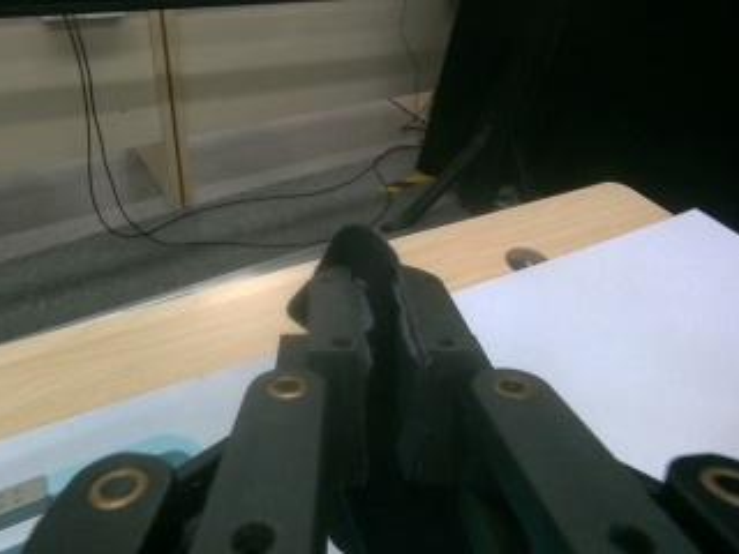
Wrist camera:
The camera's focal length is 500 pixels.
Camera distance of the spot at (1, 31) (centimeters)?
96.7 centimeters.

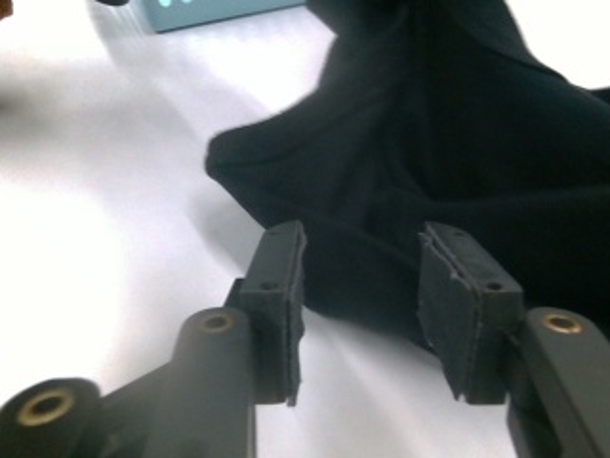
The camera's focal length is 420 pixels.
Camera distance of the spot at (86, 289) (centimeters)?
17.0 centimeters.

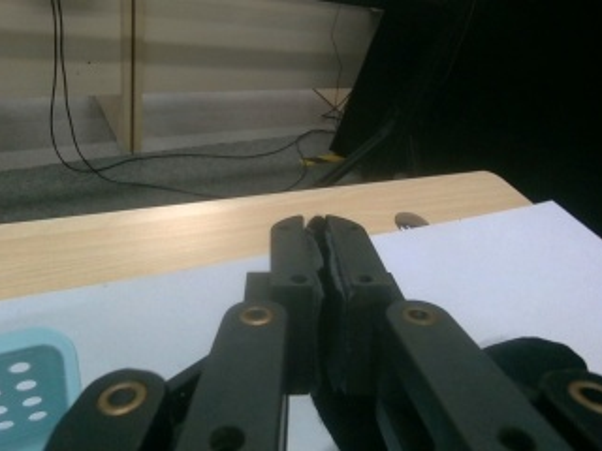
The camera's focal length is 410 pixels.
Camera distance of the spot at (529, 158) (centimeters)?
132.0 centimeters.

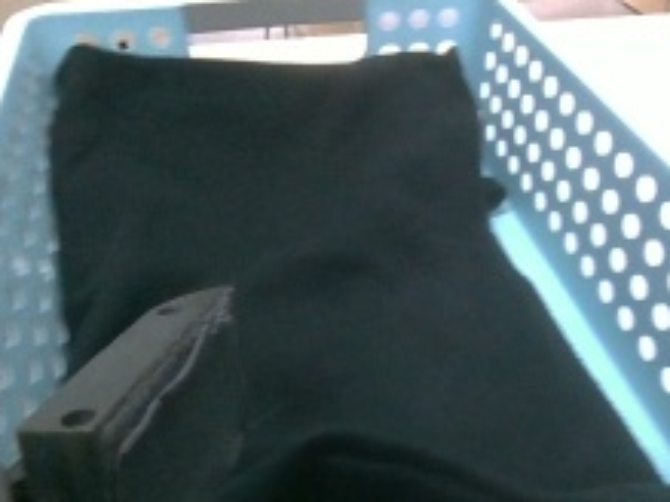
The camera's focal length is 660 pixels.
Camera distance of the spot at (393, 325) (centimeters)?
23.7 centimeters.

